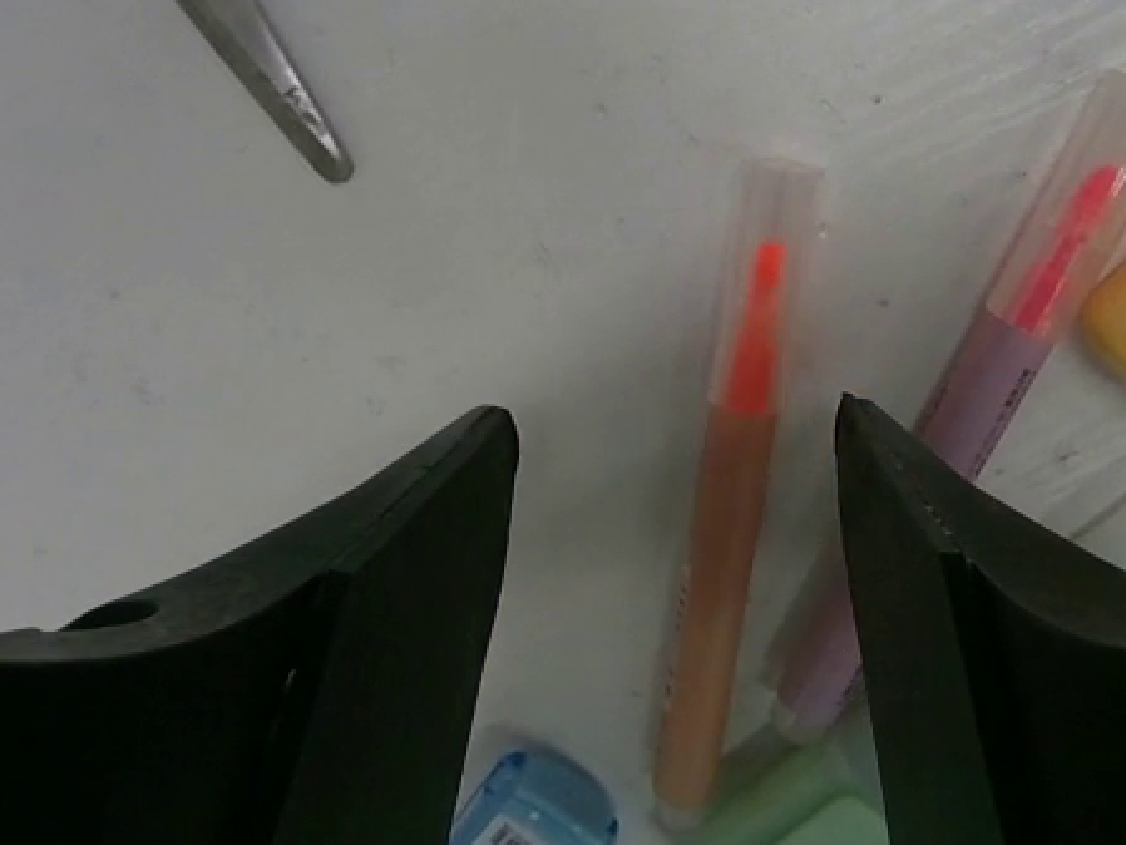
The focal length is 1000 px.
**Question:** how wide the orange marker seen at x=781, y=189 is? Use m. Digits only.
**Answer:** 0.011

**Question:** Compute the depth of the orange marker seen at x=781, y=189 in camera coordinates. Use m. Digits only.
**Answer:** 0.152

